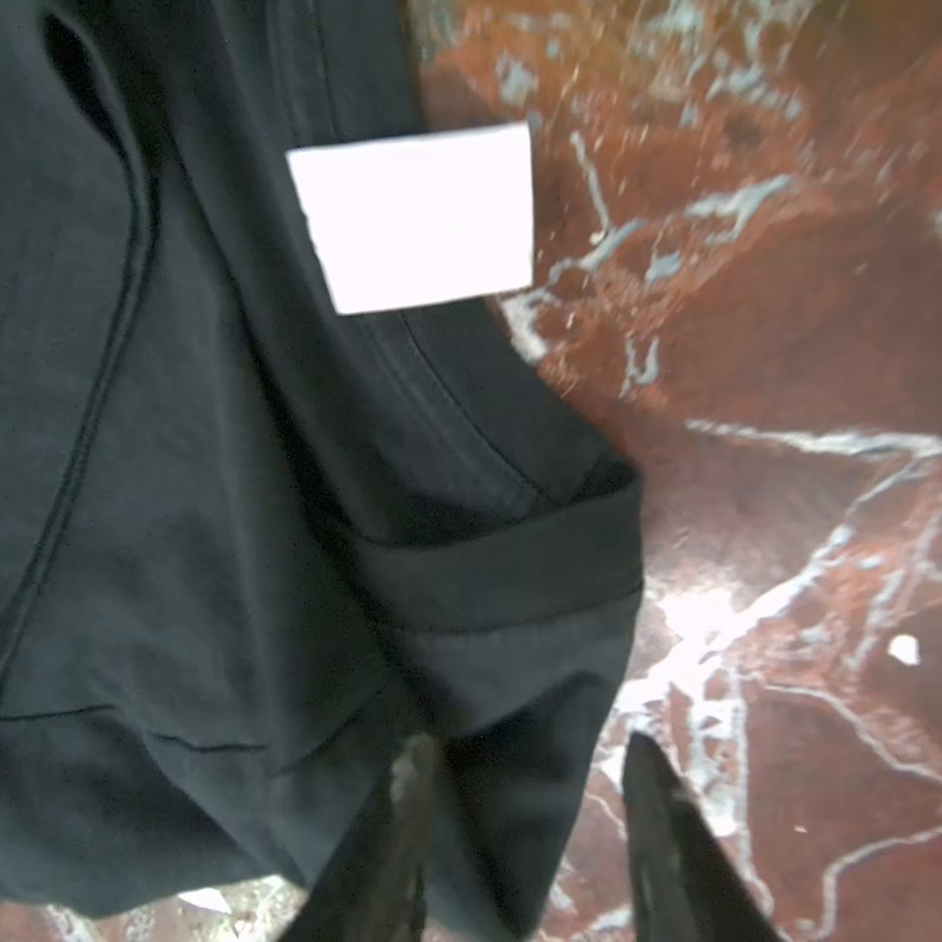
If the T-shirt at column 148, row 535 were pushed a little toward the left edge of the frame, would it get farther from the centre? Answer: Yes.
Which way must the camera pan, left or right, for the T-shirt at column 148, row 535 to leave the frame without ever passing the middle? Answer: Right.
